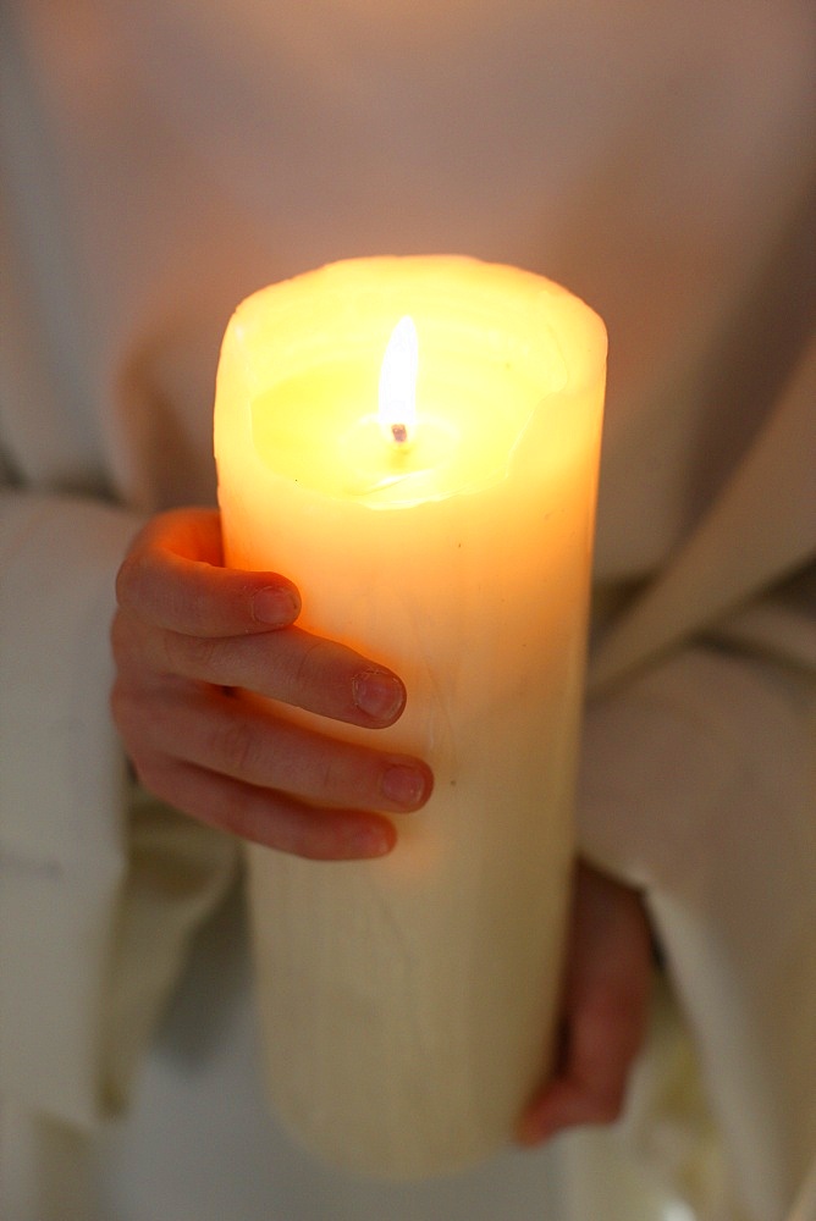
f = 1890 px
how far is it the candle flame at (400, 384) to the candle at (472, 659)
About 5.8 cm
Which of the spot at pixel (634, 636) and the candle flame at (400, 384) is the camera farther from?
The spot at pixel (634, 636)
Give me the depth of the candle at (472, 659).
About 38.0 cm
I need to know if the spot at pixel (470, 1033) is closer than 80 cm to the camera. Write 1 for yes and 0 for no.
1
